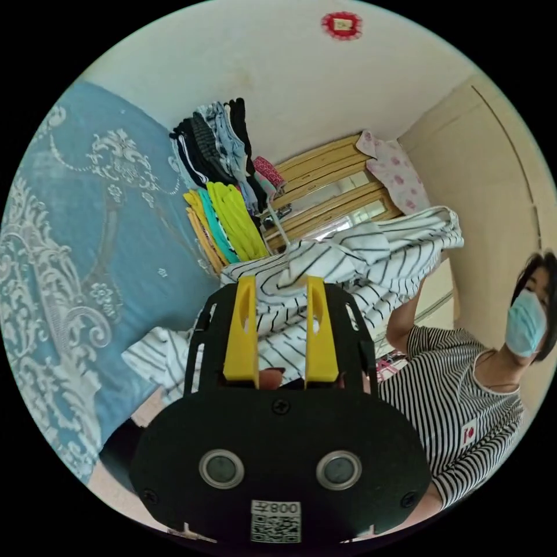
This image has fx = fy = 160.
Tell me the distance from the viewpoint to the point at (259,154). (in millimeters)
1509 mm, roughly.

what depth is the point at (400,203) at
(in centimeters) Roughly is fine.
The point at (400,203) sits about 174 cm away.

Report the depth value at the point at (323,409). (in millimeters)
That's 45 mm.

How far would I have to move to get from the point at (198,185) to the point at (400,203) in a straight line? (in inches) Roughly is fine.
It's about 95 in.

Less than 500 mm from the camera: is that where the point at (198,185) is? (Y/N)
N.

